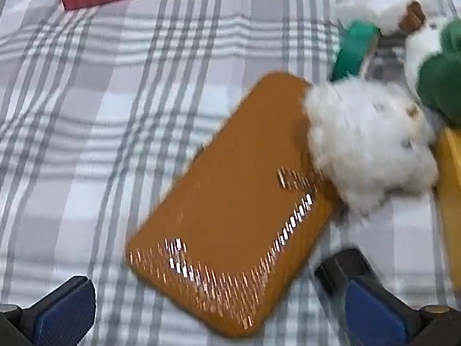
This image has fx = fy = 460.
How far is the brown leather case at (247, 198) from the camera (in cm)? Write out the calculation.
Real size ≈ 7.7 cm
Edge pixels: (196, 158), (311, 248)
Size in the image = √((311 - 196)² + (248 - 158)²) = 146 px
Distance from the camera = focal length × real size / size in the image = 460 × 7.7 / 146 = 24.3 cm
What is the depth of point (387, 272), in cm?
22.3
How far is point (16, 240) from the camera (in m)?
0.247
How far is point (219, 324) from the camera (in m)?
0.207
